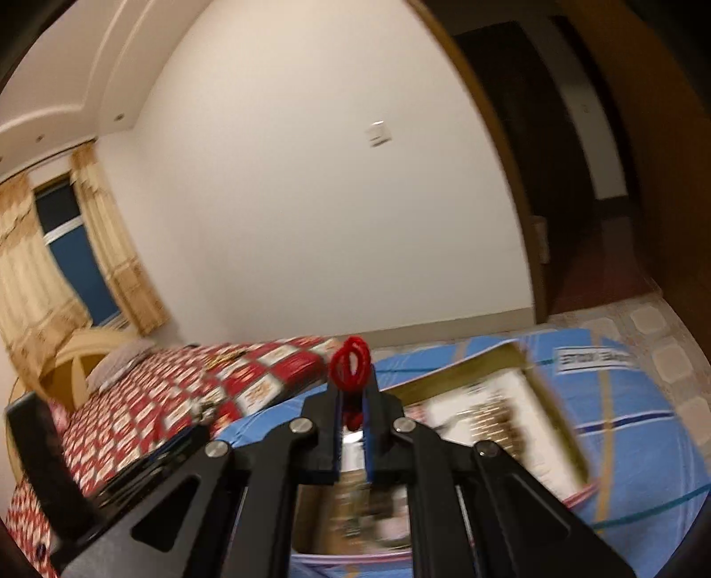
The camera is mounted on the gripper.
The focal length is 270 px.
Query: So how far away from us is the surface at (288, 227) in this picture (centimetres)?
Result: approx. 142.9 centimetres
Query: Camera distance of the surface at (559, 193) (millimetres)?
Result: approx. 1771 millimetres
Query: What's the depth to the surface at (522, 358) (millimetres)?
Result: approx. 190 millimetres
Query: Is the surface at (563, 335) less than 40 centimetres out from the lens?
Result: yes
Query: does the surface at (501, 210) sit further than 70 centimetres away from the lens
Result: yes
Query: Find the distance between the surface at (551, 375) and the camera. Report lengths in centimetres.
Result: approx. 18.7 centimetres
